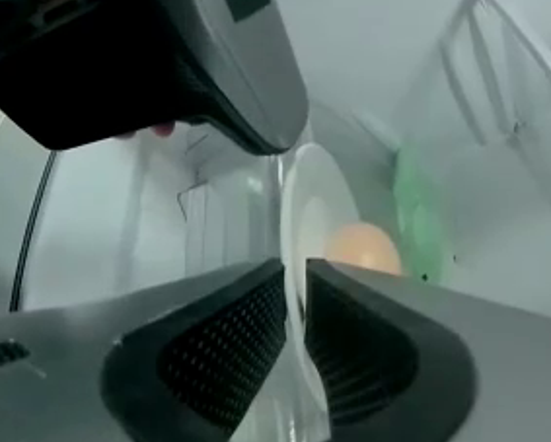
I'm trying to figure out if pixel (509,152) or pixel (34,178) is closer to the camera. Which?
A: pixel (34,178)
B: pixel (509,152)
A: pixel (34,178)
i need the depth for pixel (71,257)
A: 126 millimeters
B: 352 millimeters
C: 588 millimeters
D: 211 millimeters
D: 211 millimeters
What depth would a depth sensor at the camera report for pixel (405,221)?
A: 308 millimeters
B: 196 millimeters
A: 308 millimeters
depth of pixel (148,189)
A: 272 millimeters
B: 474 millimeters
A: 272 millimeters
